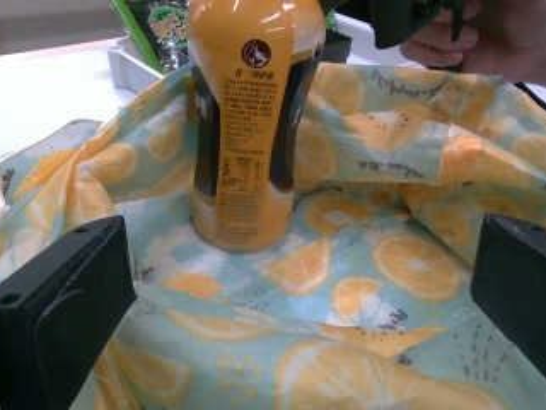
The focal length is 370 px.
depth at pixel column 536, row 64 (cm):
25.1
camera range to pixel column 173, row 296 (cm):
10.2
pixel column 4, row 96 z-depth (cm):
31.4
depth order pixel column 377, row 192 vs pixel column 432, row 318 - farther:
pixel column 377, row 192
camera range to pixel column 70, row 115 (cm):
30.6
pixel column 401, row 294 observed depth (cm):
20.3
